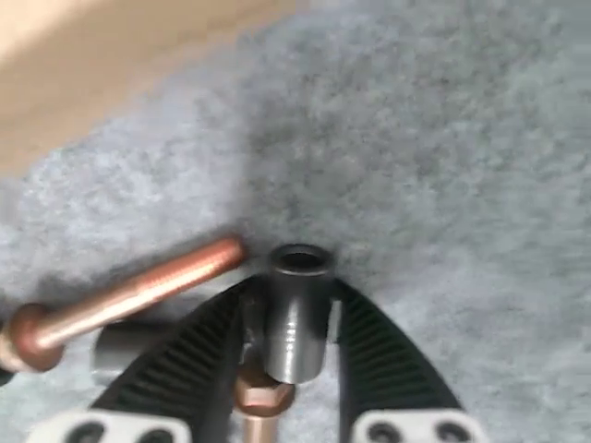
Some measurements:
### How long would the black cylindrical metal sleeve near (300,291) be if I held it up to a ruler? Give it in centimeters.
About 3.6 cm.

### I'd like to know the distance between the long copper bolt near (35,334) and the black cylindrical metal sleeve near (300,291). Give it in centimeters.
About 7.1 cm.

